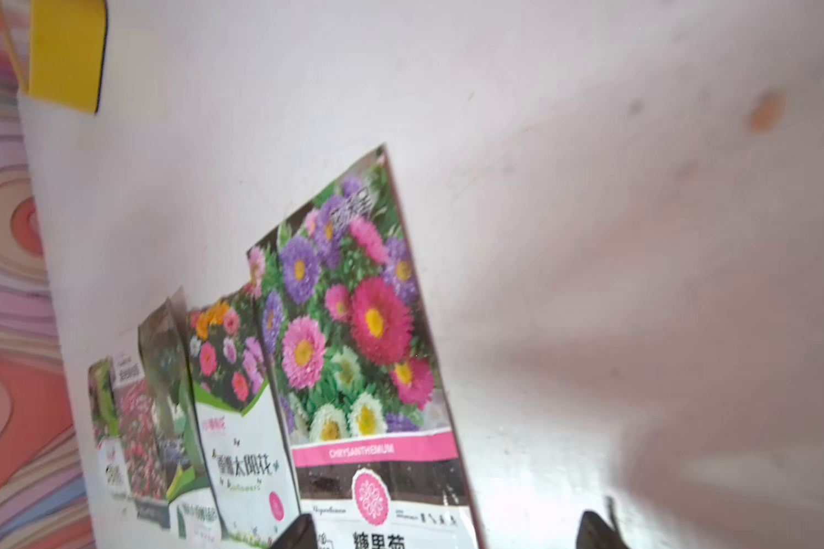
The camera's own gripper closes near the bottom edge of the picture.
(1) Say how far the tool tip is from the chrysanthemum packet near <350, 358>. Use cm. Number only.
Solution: 9.7
